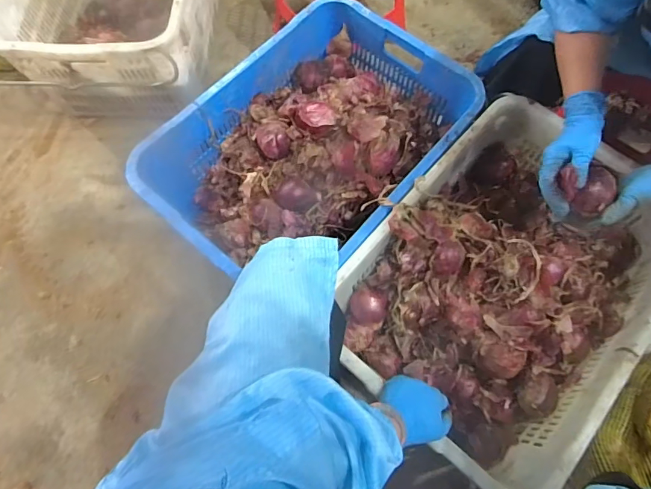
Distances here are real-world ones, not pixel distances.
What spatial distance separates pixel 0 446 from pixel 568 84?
50.11 inches

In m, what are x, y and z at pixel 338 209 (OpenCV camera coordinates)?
(0.028, -0.071, 0.884)

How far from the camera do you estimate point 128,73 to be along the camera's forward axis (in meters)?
0.999

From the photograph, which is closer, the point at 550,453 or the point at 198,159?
the point at 550,453

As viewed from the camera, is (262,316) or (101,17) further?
(101,17)

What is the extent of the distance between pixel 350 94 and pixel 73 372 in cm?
84.1

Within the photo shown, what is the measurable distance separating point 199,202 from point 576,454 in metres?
0.811

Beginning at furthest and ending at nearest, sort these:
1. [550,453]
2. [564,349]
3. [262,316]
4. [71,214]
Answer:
[71,214] → [564,349] → [550,453] → [262,316]

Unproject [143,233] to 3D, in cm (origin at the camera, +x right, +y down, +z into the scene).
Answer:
(-43.4, -2.9, 108.4)

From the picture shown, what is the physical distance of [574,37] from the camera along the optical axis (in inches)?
25.77

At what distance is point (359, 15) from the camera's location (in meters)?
0.941

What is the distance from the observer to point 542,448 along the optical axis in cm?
69.4

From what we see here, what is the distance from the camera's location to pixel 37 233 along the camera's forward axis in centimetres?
111.6

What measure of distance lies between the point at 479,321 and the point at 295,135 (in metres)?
0.501

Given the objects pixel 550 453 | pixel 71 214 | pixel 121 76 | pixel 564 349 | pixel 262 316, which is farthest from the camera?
pixel 71 214

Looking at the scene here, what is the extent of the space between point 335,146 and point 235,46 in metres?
0.633

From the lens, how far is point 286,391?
0.504 meters

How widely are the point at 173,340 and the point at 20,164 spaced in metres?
0.643

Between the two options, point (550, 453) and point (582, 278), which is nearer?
point (550, 453)

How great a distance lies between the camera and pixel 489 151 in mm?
957

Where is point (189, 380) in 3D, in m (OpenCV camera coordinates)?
(-0.157, 0.157, 0.532)

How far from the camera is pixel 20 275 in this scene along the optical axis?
107.0 cm

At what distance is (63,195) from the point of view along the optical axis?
1.158 meters
